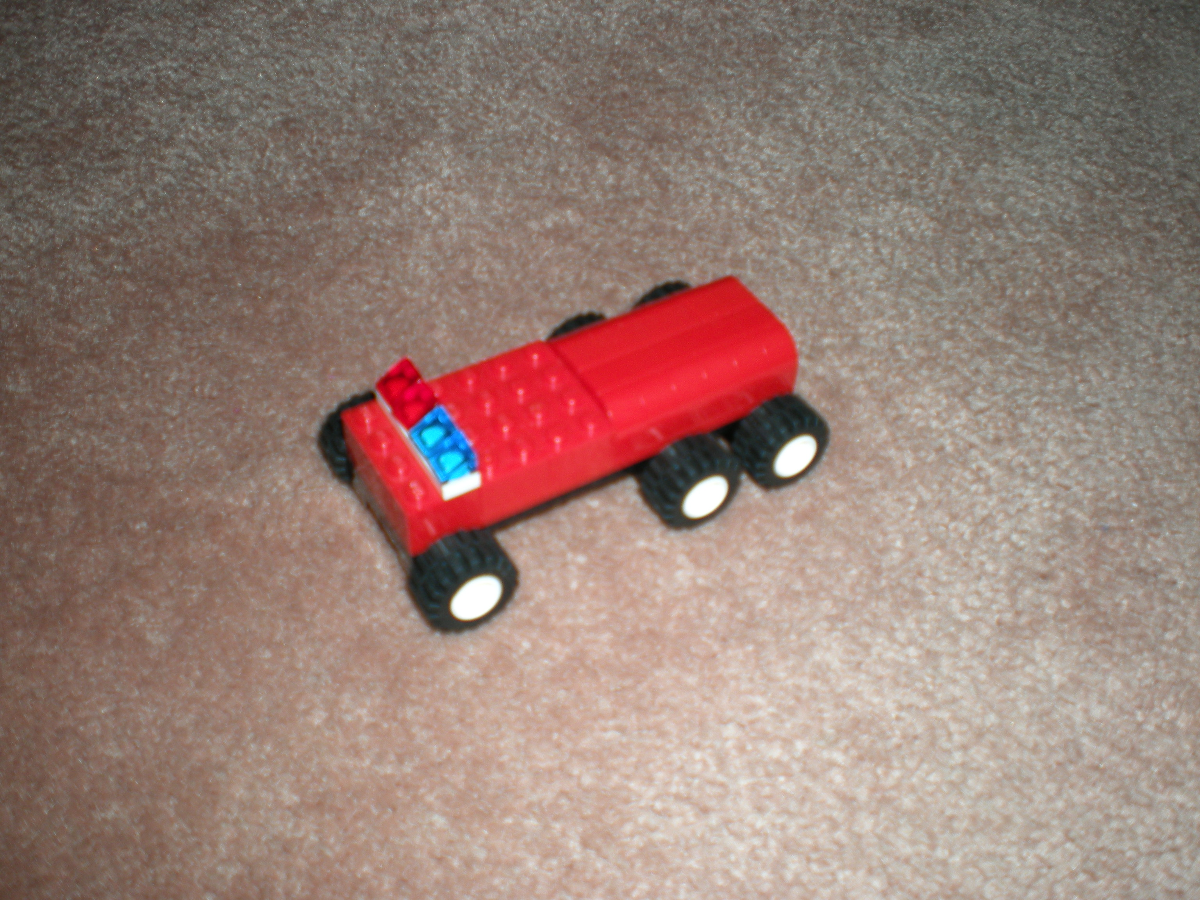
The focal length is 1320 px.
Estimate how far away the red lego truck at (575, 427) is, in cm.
29.2
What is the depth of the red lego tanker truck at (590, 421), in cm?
29.2
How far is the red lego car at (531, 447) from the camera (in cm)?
29.2
